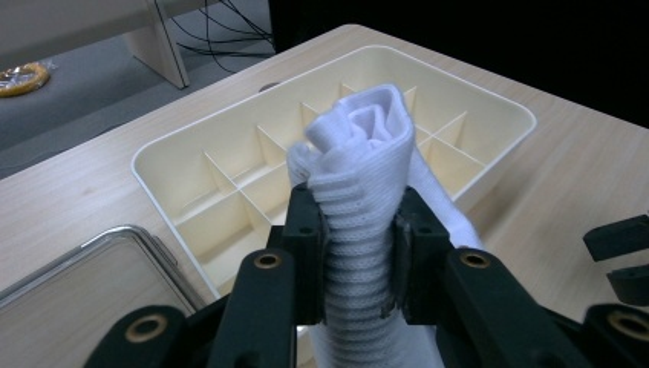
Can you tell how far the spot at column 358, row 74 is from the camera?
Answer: 37.8 cm
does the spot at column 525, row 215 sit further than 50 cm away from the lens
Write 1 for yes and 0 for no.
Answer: 0
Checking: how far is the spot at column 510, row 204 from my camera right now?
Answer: 31.5 cm
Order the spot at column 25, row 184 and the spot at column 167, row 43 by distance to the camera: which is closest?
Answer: The spot at column 25, row 184
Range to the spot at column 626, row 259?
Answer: 27.3 cm
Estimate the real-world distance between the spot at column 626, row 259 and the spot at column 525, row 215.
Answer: 7.9 cm
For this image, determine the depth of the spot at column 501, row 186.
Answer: 33.1 cm
